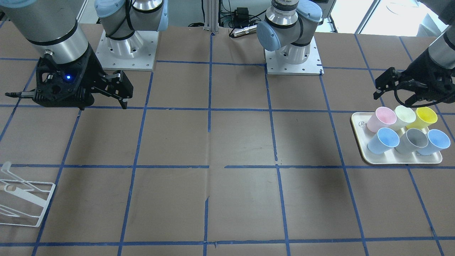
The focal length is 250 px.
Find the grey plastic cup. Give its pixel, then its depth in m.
(413, 140), 0.886 m
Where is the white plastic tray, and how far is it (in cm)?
(360, 121), 97.2 cm
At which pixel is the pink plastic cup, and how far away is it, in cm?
(382, 117), 93.4 cm
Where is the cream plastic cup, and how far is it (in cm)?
(404, 115), 93.7 cm
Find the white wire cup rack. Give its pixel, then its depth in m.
(22, 202), 0.766 m
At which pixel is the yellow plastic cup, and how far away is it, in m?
(425, 117), 0.937 m
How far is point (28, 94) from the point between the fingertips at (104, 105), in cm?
17.9
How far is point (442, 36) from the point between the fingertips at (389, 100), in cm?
21.1
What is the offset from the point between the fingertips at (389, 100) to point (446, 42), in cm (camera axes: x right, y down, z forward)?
-1.6, -9.2, -19.5
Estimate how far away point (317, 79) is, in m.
1.077
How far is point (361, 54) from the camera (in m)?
1.161
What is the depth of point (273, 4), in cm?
83.8
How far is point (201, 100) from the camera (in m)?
0.991
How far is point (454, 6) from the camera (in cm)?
45.0
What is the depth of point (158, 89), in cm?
100.2
